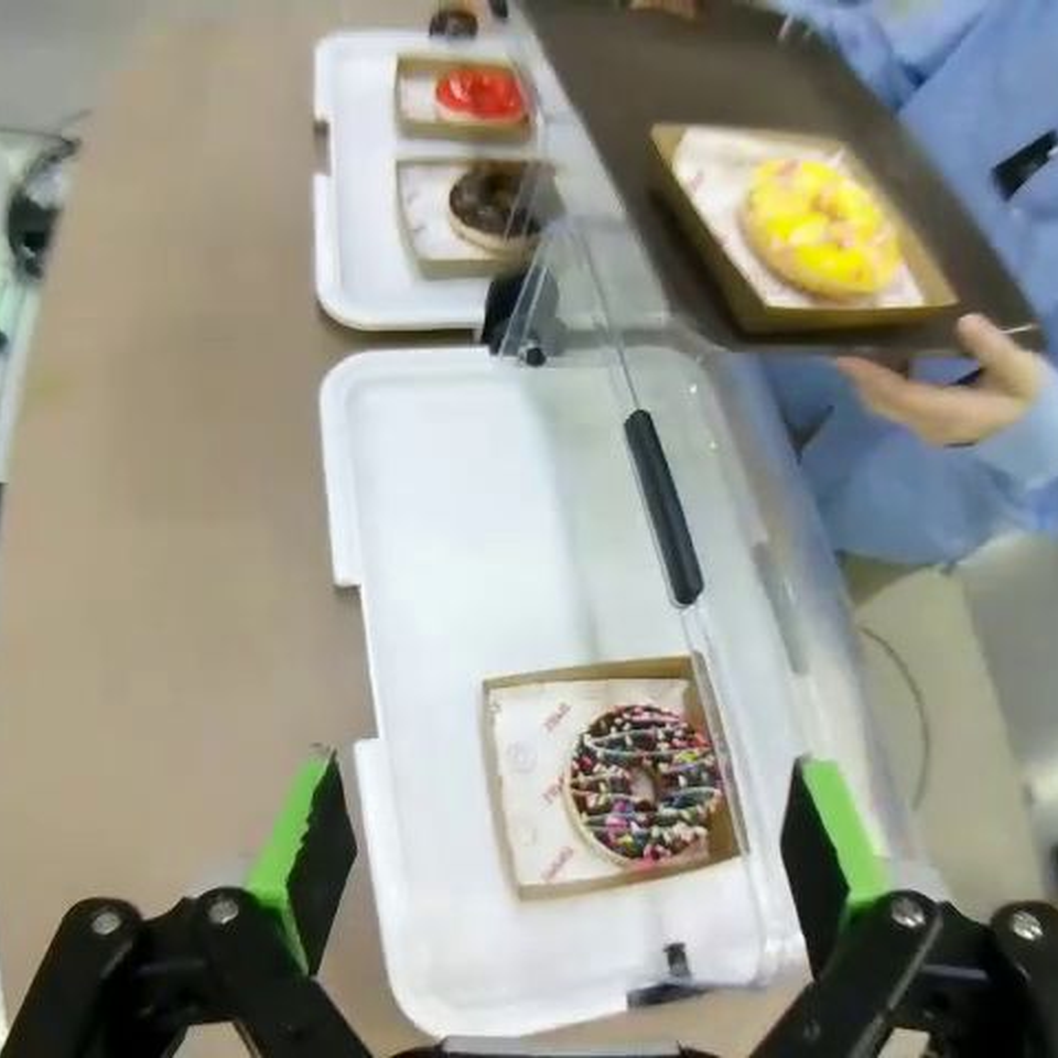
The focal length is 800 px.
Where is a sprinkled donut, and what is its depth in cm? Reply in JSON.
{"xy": [635, 748], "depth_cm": 45.2}
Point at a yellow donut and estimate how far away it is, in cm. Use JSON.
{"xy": [821, 232], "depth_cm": 34.2}
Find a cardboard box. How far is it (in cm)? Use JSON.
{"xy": [768, 307], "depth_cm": 32.8}
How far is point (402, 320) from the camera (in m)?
0.579
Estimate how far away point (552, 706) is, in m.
0.487
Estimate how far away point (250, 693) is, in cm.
46.5
